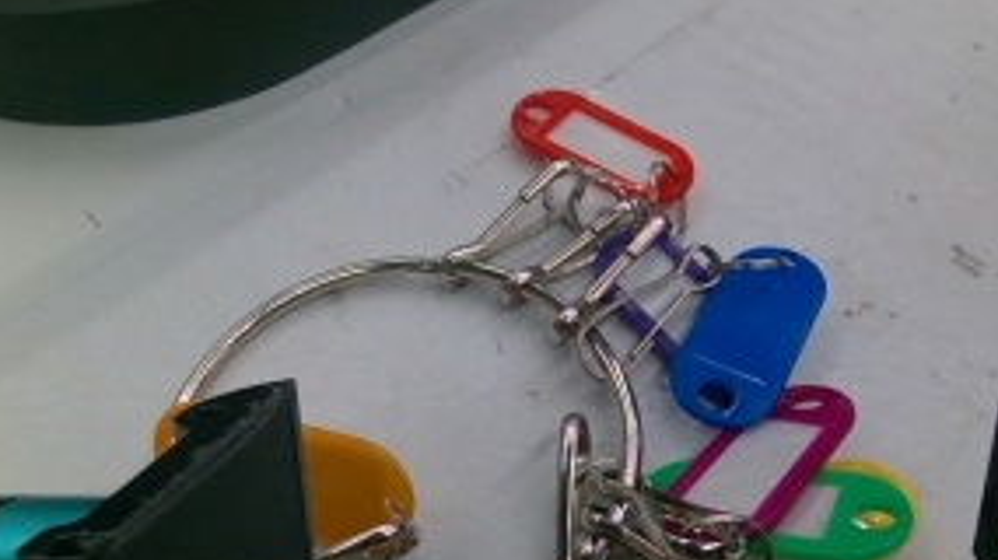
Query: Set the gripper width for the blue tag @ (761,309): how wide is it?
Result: around 0.9 in
